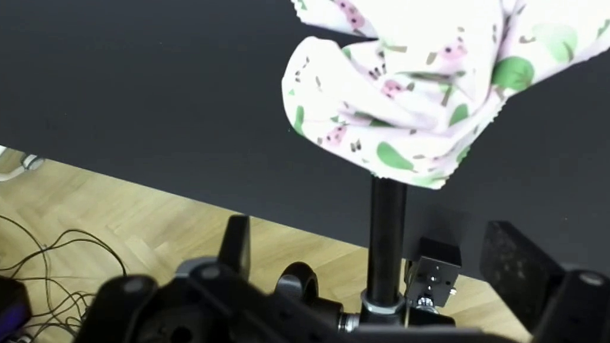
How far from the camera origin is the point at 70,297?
1.966 meters

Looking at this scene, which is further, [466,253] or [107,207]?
[107,207]

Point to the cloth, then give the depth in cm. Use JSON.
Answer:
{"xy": [433, 87], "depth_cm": 16.8}

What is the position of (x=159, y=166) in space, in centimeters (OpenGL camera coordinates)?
(-18.4, 0.6, -54.4)

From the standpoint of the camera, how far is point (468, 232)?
0.486m

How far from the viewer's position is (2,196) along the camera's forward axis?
1765 millimetres

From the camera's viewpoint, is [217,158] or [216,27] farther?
[217,158]

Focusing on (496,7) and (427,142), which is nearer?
(496,7)

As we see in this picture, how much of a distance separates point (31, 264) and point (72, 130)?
5.699 ft

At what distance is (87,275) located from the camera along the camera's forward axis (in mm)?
1857

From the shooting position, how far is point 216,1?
0.434 meters

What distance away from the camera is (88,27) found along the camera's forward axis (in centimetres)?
47.9

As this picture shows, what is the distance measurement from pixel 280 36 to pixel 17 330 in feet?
7.634

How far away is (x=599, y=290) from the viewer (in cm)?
11.2

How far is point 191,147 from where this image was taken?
52.0 centimetres

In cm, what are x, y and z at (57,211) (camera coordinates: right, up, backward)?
(-100.9, -16.3, -172.5)

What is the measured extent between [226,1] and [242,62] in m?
0.061

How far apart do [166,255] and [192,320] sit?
1686 mm
